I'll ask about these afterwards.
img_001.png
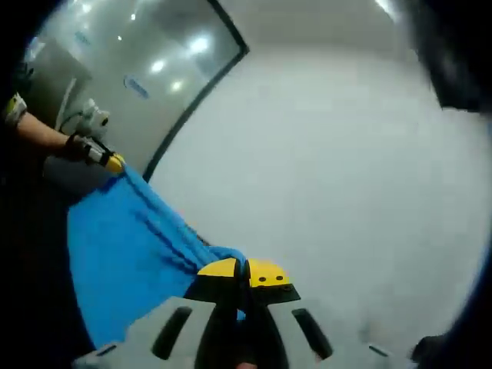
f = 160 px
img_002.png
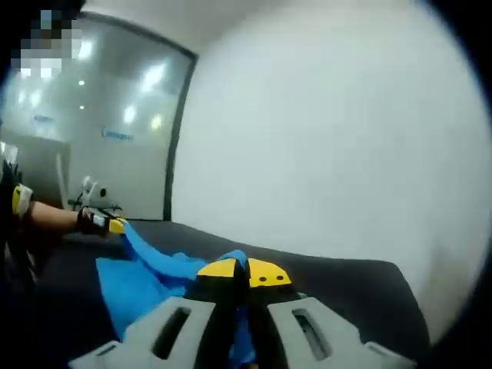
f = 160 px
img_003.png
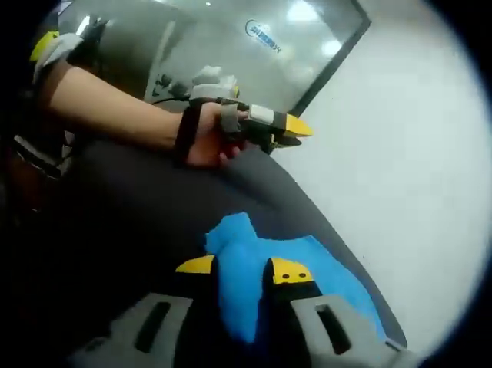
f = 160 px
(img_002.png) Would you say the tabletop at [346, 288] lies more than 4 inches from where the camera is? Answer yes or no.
Yes.
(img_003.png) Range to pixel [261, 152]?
31.8 inches.
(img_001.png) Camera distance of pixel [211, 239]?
25.8 inches.
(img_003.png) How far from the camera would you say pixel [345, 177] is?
22.2 inches.
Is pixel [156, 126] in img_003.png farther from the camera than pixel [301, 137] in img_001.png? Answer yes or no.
No.
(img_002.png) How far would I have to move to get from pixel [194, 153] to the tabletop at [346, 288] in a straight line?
39.5 inches.
